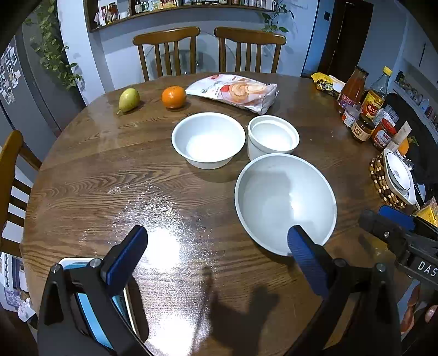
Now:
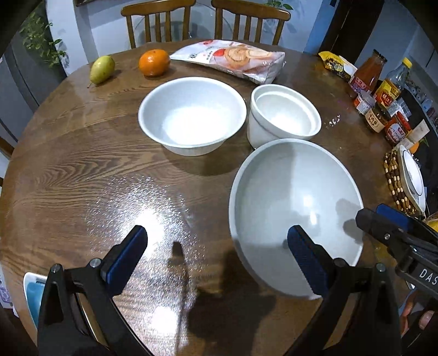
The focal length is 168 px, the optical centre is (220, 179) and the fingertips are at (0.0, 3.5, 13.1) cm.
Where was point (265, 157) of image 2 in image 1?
[258, 167]
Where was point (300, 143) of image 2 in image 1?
[283, 156]
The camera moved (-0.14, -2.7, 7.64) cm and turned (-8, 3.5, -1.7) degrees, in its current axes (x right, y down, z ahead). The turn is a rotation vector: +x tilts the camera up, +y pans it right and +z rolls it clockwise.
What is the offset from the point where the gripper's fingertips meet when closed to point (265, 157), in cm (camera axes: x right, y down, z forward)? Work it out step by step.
Same point in image 1: (258, 167)
Lens distortion: too large to triangulate
Depth: about 14.2 cm
Right of the camera: about 4.0 cm
Down from the camera: about -1.9 cm
Offset = (right, down, depth) - fingertips = (4.0, -1.9, 14.2) - (0.0, 3.5, 13.1) = (4.0, -5.4, 1.1) cm
If I closed now, would that point be between the fingertips? no
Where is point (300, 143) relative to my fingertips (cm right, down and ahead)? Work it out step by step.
Same point in image 1: (283, 156)
Lens distortion: too large to triangulate
Depth: about 14.4 cm
Right of the camera: about 7.7 cm
Down from the camera: about -3.4 cm
Offset = (right, down, depth) - fingertips = (7.7, -3.4, 14.4) - (0.0, 3.5, 13.1) = (7.7, -6.9, 1.3) cm
If I closed now, would that point be between the fingertips? no
